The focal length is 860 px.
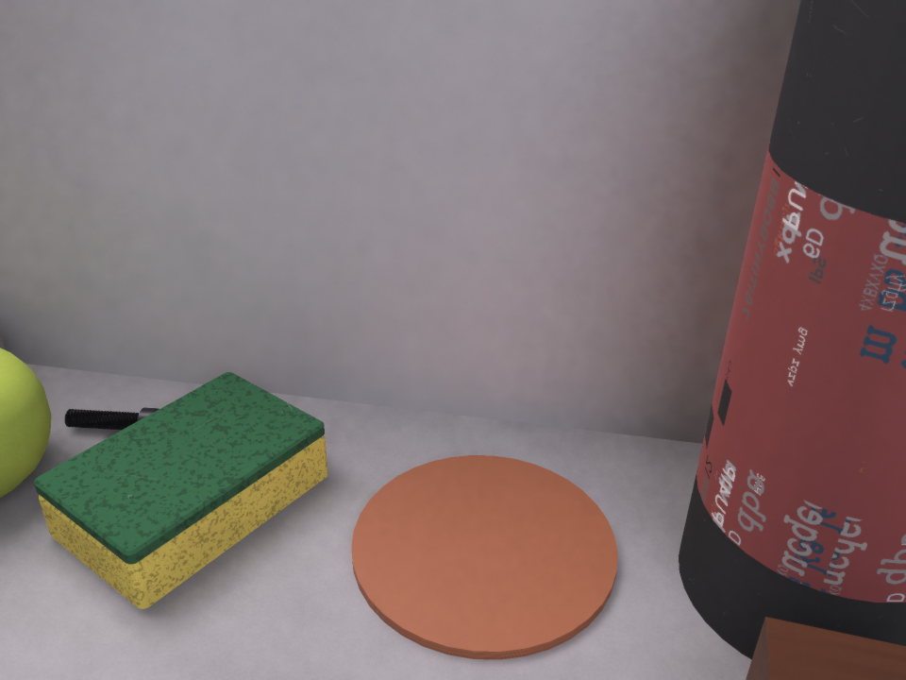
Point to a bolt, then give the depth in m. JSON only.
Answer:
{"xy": [104, 418], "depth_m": 0.366}

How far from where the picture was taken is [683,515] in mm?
336

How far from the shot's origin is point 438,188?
33.1 centimetres

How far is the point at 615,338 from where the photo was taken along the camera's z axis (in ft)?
1.157

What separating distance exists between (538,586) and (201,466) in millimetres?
128

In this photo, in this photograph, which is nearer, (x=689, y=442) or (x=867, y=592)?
(x=867, y=592)

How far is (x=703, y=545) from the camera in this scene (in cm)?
28.6

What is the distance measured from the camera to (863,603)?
0.823ft

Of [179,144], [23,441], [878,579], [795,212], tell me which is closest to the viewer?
[795,212]

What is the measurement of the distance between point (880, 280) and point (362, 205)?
7.76 inches

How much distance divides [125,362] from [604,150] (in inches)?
9.46

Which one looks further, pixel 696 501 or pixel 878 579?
pixel 696 501

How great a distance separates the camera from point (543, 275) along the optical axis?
34.3 cm

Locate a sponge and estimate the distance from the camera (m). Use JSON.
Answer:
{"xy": [182, 485], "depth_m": 0.303}

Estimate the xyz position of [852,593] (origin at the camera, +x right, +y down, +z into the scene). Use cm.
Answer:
(11.5, 7.3, 24.9)

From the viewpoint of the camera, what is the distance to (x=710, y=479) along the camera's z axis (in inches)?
10.89

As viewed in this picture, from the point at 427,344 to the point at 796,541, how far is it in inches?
6.80

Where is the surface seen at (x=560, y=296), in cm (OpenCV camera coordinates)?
(4.3, -1.8, 34.7)

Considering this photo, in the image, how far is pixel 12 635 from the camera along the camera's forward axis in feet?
0.927
